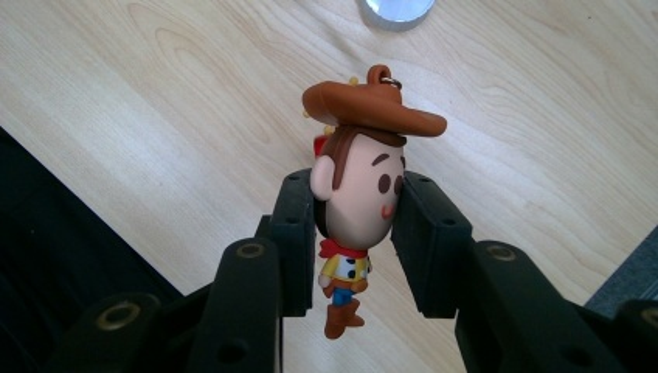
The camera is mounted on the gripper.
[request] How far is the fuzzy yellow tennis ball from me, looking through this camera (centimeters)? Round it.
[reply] not in view
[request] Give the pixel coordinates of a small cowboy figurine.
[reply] (357,193)
